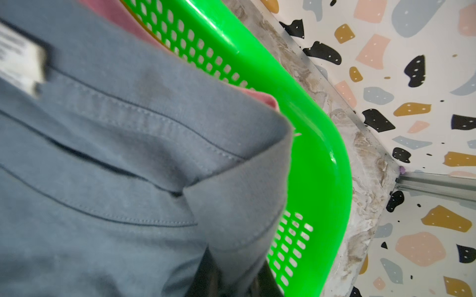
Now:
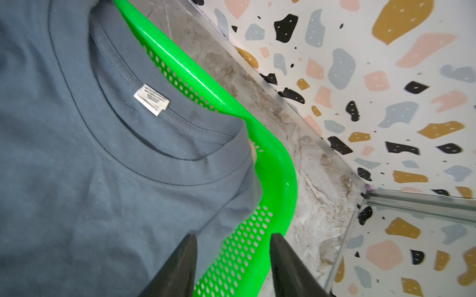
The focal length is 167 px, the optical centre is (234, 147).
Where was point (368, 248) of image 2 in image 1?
[398, 239]
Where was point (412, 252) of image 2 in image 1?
[459, 247]
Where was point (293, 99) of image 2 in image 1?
[324, 59]
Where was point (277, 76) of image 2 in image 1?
[306, 23]
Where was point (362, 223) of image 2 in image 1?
[391, 209]
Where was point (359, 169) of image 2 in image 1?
[396, 149]
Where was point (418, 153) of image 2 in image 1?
out of view
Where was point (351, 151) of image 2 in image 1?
[393, 127]
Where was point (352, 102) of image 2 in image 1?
[421, 58]
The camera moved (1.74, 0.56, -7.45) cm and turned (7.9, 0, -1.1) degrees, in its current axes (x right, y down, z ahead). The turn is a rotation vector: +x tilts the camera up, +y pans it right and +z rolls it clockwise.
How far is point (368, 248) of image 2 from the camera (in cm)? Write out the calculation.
Match in image 1: (398, 239)
Lens distortion: small, but non-square pixels can throw off triangulation
Depth by eye: about 37.4 cm
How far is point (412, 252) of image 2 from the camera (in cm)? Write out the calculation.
Match in image 1: (459, 247)
Lens distortion: small, but non-square pixels can throw off triangulation
Depth by eye: about 31.6 cm
